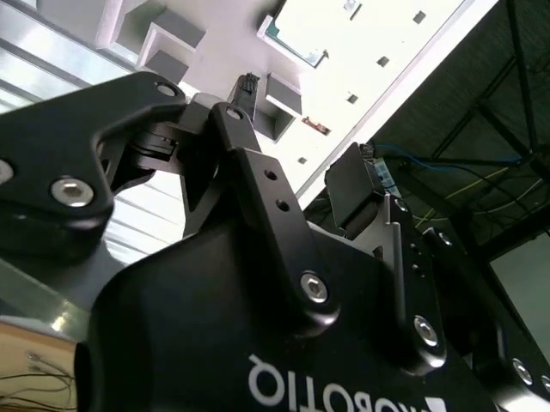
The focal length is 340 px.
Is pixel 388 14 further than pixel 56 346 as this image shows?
No

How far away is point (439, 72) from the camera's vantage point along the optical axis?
1.062 metres

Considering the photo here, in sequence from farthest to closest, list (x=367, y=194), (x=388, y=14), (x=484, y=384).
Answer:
(x=388, y=14) → (x=367, y=194) → (x=484, y=384)

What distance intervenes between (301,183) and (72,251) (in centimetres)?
31.8

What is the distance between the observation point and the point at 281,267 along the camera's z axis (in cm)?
7.0

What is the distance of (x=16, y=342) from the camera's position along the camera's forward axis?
0.880 meters

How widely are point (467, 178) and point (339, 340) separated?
1461 mm

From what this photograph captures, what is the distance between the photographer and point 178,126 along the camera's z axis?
106 millimetres

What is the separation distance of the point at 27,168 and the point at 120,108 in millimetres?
33

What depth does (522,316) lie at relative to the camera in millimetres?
1091

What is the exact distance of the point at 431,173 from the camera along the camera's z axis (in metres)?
1.312

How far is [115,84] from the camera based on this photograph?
9.5 centimetres

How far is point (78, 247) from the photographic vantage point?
0.207ft

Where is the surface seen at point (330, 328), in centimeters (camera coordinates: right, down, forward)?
(1.2, 2.7, 7.4)

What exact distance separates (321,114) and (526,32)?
3.425ft

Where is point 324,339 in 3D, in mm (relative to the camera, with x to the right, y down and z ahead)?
(11, 28, 71)

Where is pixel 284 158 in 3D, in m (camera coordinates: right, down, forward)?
(0.011, -0.048, 0.352)

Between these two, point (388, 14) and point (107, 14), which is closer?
point (107, 14)

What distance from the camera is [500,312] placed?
0.337 ft

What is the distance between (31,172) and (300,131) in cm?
28.8

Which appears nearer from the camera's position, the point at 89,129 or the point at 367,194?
the point at 89,129

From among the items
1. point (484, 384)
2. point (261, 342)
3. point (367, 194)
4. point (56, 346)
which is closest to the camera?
point (261, 342)

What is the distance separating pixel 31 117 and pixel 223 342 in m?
0.062
